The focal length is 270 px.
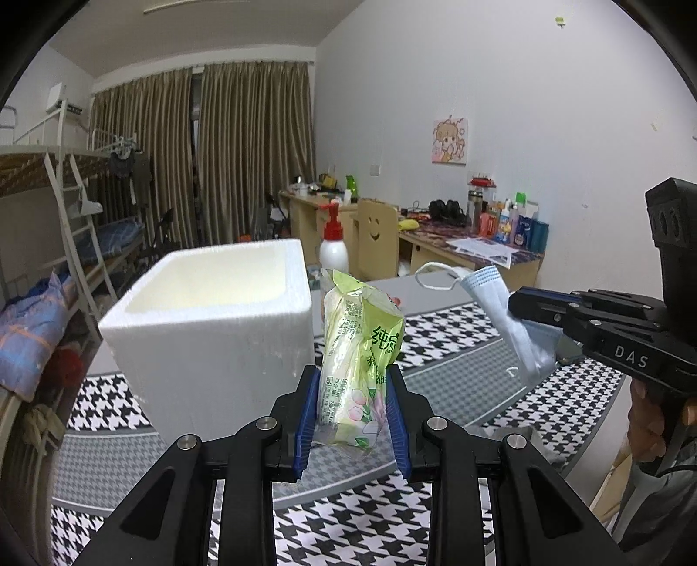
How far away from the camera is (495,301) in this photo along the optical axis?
17.0 centimetres

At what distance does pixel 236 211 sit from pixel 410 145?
2571 mm

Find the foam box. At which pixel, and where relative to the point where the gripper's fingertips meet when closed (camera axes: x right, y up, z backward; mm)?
[208,335], offset (-92, 14, -26)

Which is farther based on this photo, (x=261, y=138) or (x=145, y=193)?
(x=261, y=138)

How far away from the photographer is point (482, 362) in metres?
0.359

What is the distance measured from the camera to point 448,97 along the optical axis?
1.222 m

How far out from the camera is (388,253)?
1.221m

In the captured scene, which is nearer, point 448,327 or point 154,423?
point 154,423

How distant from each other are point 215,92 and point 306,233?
2479mm

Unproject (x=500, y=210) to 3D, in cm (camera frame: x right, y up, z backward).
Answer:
(74.1, 46.2, -112.6)

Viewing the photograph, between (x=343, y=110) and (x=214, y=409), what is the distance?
10.321ft

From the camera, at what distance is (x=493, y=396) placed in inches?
11.75

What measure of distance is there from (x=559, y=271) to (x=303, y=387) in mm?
1321

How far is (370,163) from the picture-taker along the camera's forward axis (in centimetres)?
222.6

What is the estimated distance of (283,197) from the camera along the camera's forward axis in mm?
3181

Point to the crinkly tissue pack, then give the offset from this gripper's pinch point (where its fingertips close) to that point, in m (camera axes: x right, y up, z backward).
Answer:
(357, 363), offset (0.003, 0.011, 0.028)

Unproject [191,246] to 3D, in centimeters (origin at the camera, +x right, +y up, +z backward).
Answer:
(-221.1, 78.3, -319.3)

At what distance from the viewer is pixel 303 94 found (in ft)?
9.499

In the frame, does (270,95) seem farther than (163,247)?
Yes
